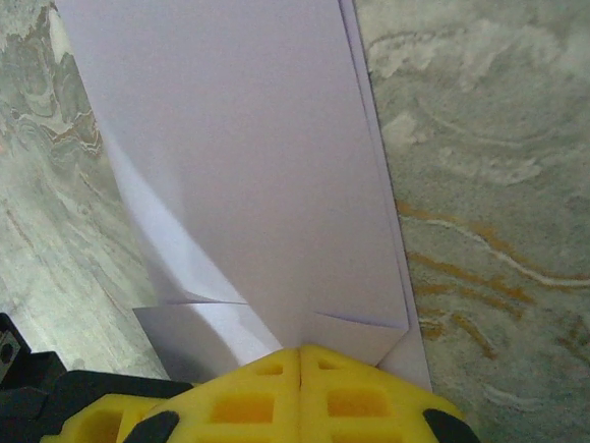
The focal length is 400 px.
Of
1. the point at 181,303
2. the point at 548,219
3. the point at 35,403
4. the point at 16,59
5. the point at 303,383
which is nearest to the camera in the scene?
the point at 548,219

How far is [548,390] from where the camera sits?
5.7cm

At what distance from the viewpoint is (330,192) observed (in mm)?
74

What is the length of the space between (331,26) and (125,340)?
17.7 centimetres

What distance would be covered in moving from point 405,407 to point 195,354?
90mm

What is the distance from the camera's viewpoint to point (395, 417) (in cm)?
6.2

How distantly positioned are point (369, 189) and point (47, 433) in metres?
0.098

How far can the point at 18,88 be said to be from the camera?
7.67 inches

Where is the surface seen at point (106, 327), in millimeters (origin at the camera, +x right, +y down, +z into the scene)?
(-98, 55, 207)

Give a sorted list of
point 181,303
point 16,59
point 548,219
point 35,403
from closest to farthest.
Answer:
point 548,219
point 35,403
point 181,303
point 16,59

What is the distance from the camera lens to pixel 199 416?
64 mm

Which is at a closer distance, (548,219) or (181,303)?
(548,219)

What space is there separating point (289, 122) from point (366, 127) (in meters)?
0.017

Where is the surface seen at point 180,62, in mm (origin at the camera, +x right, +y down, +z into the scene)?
(-27, -38, 94)

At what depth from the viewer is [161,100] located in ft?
0.345

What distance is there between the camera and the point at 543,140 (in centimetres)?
4.9

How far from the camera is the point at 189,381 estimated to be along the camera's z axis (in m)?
0.146

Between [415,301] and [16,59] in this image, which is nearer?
[415,301]

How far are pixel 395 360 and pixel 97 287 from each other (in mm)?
170

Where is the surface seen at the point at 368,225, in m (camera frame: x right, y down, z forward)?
(0.013, 0.001, 0.070)

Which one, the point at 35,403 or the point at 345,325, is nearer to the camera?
the point at 345,325

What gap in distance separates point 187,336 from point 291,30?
0.347 feet

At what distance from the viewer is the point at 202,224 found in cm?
10.9
